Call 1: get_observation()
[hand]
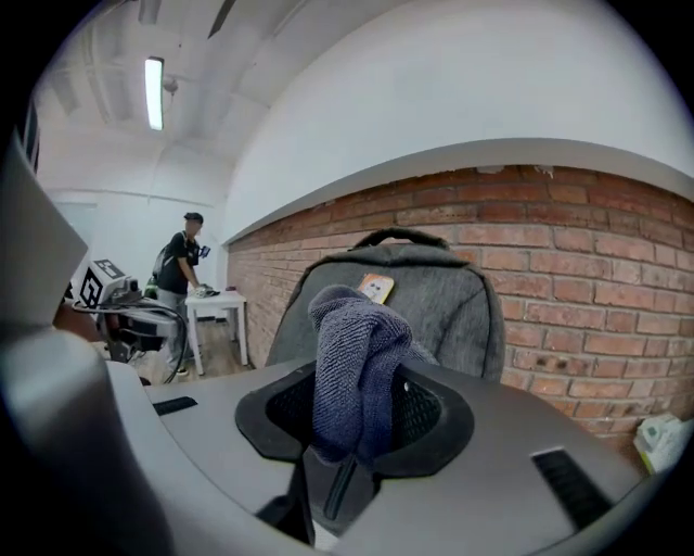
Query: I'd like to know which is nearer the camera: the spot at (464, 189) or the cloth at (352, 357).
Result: The cloth at (352, 357) sits closer.
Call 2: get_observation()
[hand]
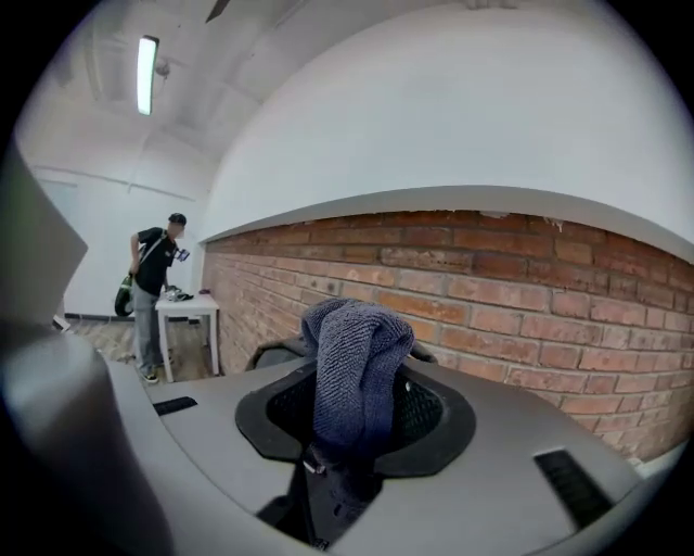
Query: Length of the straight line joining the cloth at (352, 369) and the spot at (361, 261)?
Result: roughly 42.3 cm
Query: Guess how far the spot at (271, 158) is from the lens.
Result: That's 59.6 cm.
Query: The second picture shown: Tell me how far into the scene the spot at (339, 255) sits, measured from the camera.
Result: It's about 52.9 cm away.
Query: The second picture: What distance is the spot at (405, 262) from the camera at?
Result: It's 40.7 cm away.
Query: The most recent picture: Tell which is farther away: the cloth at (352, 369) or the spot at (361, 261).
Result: The spot at (361, 261), I'd say.
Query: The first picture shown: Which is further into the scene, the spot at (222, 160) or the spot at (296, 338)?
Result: The farther one is the spot at (222, 160).
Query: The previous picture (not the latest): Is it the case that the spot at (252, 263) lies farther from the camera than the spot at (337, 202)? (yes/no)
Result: Yes.
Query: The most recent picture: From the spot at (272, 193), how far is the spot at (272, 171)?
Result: Somewhere around 12.9 cm.
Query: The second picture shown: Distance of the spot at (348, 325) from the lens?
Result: 7.8 cm.
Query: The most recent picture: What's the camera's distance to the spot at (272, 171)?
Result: That's 56.8 cm.
